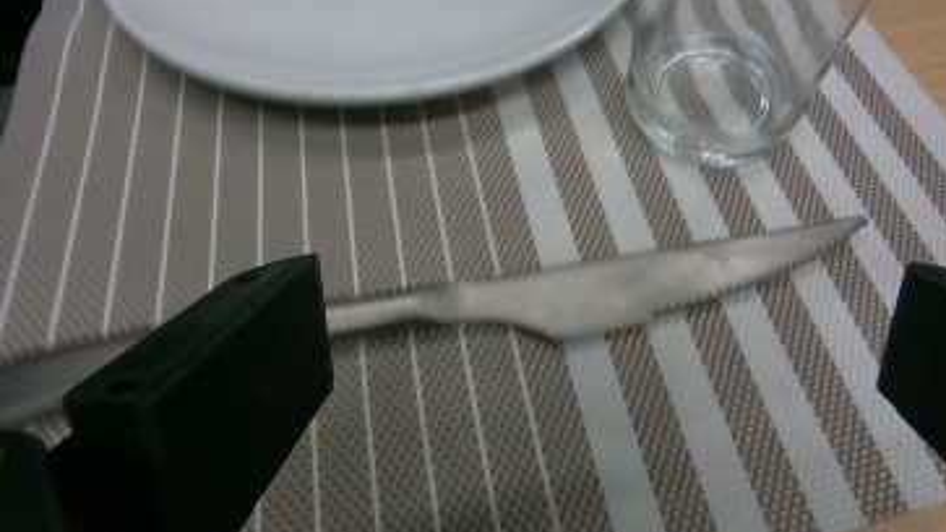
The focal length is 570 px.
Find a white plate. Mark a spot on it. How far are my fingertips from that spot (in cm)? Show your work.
Where the fingertips would meet: at (600, 298), depth ≈ 11.4 cm
White plate: at (306, 24), depth ≈ 20.0 cm
Forward = object depth - fingertip depth = 20.0 - 11.4 = 8.6 cm
Right of the fingertips ≈ -9.7 cm
Down from the fingertips ≈ -9.2 cm
Total distance = √(forward² + right² + down²) = √(8.6² + (-9.7)² + (-9.2)²) = 15.9 cm
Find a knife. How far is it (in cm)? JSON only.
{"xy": [600, 295], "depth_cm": 15.1}
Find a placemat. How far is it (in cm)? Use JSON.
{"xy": [684, 444], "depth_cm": 13.6}
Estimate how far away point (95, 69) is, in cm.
19.1
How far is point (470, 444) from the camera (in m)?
0.134
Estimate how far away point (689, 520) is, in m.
0.127
